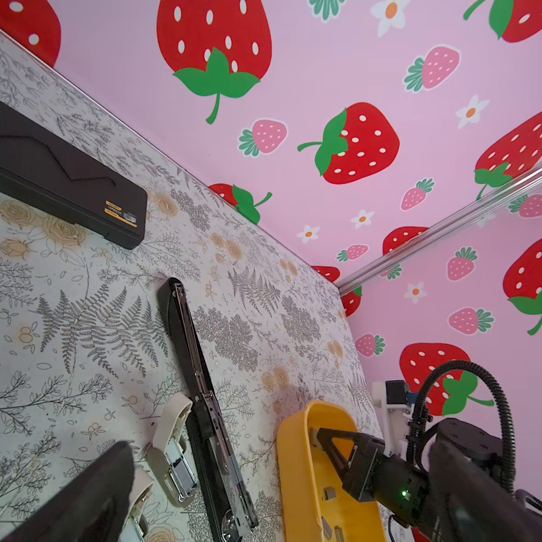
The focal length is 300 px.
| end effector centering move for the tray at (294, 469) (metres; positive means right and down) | 0.017, 0.291 |
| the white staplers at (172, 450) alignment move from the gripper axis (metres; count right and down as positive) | -0.106, 0.181 |
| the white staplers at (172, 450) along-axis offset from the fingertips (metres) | 0.137 |
